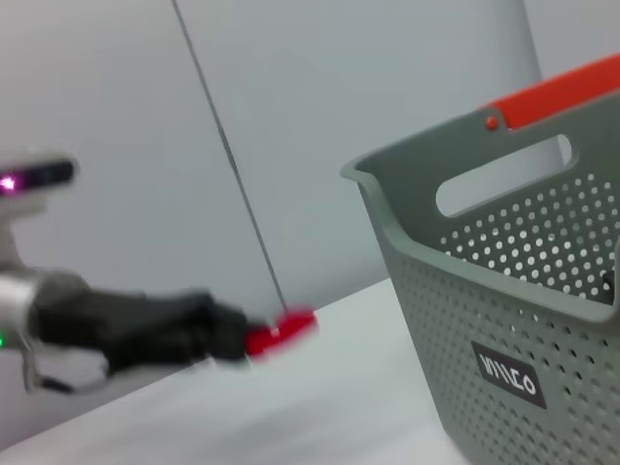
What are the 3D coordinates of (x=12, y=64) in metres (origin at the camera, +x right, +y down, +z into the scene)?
(-0.276, -0.157, 0.773)

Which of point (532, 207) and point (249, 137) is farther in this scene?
point (249, 137)

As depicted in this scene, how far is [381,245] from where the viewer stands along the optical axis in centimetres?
49.8

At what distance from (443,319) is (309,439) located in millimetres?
212

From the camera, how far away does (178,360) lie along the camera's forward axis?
0.52m

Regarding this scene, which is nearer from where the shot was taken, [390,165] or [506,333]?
[506,333]

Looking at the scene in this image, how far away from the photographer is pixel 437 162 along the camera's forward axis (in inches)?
21.97

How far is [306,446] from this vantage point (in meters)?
0.61

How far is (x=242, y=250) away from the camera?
878mm

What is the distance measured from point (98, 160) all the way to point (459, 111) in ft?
1.30

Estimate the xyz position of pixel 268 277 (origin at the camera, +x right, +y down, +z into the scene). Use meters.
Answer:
(-0.045, 0.049, 0.892)

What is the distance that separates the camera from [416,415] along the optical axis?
0.60 m

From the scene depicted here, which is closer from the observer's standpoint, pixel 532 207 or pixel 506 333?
pixel 506 333

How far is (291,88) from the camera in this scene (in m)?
0.86

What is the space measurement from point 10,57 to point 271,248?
0.32 m

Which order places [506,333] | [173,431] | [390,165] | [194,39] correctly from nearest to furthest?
[506,333]
[390,165]
[173,431]
[194,39]

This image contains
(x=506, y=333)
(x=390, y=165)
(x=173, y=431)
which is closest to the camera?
(x=506, y=333)

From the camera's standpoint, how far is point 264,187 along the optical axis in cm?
87.2

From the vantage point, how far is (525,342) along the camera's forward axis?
1.181 feet

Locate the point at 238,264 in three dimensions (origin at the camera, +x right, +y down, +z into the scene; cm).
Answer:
(-7.6, 3.4, 87.9)

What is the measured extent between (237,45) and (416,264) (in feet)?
1.52

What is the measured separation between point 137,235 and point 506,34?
1.518 ft

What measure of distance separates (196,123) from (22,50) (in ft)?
0.57
